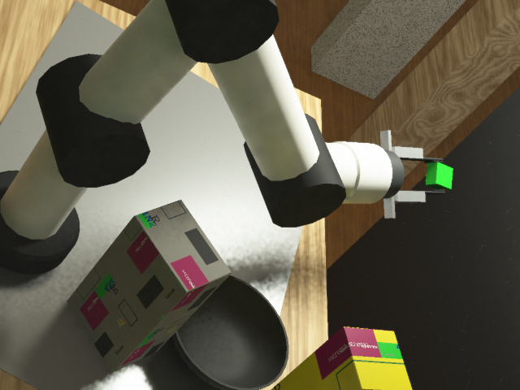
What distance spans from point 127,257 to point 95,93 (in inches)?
6.98

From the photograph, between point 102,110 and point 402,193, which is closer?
point 102,110

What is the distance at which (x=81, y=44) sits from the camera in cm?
146.8

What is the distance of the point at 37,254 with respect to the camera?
1.187m

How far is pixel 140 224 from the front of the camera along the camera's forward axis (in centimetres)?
110.2

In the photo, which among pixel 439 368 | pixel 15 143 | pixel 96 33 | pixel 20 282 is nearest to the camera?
pixel 20 282

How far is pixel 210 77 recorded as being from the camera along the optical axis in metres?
1.570

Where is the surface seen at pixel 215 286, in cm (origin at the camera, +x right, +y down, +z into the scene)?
(-4.5, 9.3, 113.8)

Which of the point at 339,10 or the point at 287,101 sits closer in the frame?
the point at 287,101

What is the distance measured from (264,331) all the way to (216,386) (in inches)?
4.76

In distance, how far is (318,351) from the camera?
117.8cm

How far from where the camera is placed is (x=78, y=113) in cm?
106.2

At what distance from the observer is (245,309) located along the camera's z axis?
4.334 feet

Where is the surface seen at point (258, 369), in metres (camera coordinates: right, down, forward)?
(-0.001, 0.200, 1.285)

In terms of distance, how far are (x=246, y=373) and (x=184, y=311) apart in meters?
0.166

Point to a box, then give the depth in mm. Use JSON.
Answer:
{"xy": [147, 284], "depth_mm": 1117}

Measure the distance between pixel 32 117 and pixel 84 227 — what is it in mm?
159

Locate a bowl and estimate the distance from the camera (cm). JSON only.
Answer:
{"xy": [235, 339], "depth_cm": 130.5}

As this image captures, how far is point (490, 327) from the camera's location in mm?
1520
